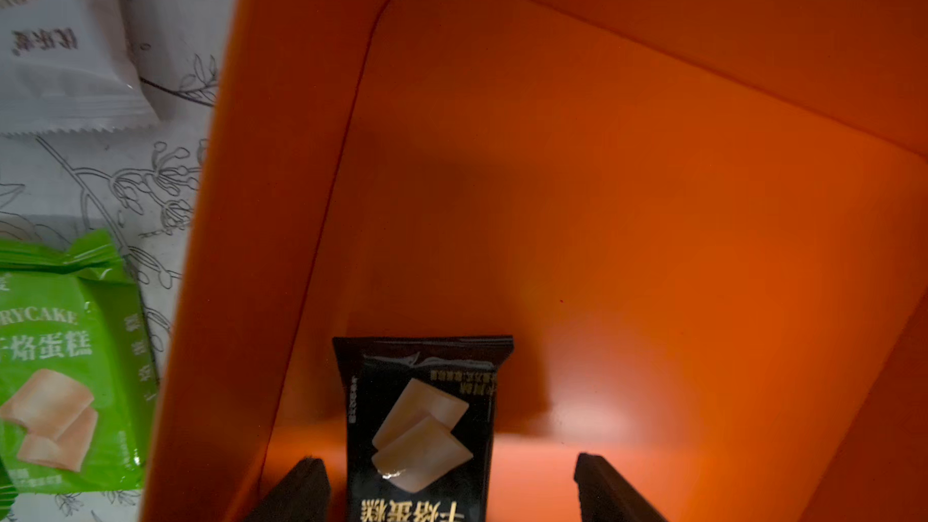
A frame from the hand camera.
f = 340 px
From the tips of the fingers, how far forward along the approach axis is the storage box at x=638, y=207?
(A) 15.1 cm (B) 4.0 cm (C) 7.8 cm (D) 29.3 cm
(B)
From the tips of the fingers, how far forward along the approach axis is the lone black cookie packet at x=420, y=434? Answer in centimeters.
0.7 cm
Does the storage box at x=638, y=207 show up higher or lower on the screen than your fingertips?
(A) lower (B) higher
(B)
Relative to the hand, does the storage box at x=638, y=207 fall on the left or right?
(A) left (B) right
(B)
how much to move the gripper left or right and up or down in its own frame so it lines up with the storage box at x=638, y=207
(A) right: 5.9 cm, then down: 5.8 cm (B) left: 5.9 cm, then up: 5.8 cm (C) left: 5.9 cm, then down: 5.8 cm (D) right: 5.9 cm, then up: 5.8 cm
(D)
